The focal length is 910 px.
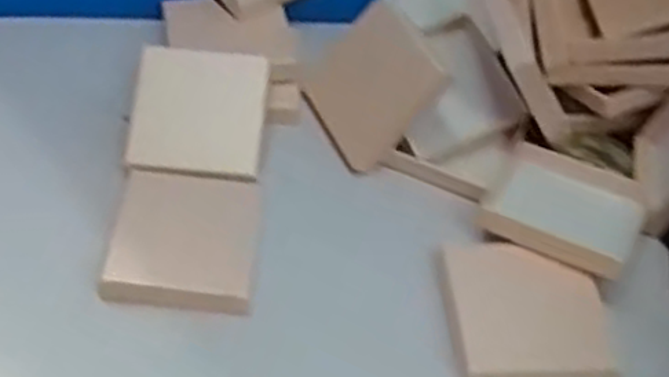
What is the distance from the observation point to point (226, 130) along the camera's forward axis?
0.504m

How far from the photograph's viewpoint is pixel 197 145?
500 millimetres

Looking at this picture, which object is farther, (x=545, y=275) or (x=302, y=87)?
(x=302, y=87)

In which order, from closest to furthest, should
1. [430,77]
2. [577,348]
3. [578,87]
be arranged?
1. [577,348]
2. [430,77]
3. [578,87]

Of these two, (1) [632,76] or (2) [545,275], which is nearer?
(2) [545,275]

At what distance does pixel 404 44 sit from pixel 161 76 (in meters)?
0.135

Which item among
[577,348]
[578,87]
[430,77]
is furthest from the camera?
[578,87]

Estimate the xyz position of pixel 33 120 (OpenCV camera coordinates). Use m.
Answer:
(-0.193, -0.044, 0.574)

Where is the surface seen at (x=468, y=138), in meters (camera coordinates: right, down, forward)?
(0.077, -0.029, 0.527)

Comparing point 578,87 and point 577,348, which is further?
point 578,87

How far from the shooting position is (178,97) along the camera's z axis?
0.502 metres

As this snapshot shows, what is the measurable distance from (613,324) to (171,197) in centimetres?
23.3

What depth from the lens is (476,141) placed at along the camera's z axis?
52.7cm

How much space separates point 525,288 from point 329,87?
0.163m

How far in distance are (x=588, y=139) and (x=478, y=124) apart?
7.3 cm

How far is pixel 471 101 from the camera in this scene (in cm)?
53.7

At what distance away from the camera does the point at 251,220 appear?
0.483 metres

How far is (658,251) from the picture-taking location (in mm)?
493

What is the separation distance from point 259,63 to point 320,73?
0.046 meters

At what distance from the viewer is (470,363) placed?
0.432 meters

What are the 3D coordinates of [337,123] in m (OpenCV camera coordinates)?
(0.002, -0.038, 0.531)

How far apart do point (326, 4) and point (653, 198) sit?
227 mm

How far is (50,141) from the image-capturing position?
0.569m
